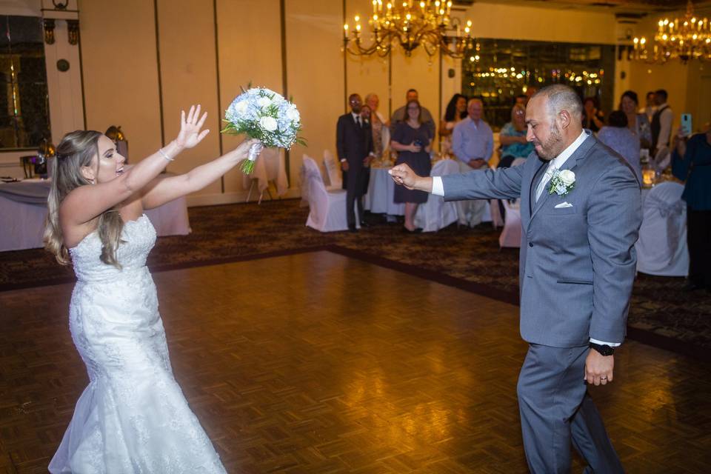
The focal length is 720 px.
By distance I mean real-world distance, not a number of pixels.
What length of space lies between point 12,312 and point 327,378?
3035 mm

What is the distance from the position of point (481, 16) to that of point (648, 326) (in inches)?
428

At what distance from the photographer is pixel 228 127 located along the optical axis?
8.93 ft

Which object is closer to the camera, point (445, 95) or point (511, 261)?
point (511, 261)

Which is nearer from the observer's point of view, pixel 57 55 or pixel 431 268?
pixel 431 268

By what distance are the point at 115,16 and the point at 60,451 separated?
9.49 meters

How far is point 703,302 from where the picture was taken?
19.6 feet

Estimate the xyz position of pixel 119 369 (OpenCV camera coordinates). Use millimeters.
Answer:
(-885, 496, 2707)

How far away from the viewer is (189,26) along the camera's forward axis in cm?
1178

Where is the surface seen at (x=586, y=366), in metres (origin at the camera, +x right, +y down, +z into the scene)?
(0.79, 0.45, 2.47)

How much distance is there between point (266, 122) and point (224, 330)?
2.99 m

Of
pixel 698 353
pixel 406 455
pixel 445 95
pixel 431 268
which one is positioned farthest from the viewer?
pixel 445 95

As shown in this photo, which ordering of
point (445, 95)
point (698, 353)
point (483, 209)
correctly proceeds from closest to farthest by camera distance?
point (698, 353)
point (483, 209)
point (445, 95)

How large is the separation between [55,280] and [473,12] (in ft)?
34.9

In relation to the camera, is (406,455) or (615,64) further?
(615,64)

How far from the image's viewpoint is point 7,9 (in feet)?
33.3

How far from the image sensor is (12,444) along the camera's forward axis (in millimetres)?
3525

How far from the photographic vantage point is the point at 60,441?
3561 mm

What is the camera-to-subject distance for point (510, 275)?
6984mm

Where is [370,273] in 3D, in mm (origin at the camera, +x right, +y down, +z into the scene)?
(151, 365, 7184)

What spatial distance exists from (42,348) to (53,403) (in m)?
1.06

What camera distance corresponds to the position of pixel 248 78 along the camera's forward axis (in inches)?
488

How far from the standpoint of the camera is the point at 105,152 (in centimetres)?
275
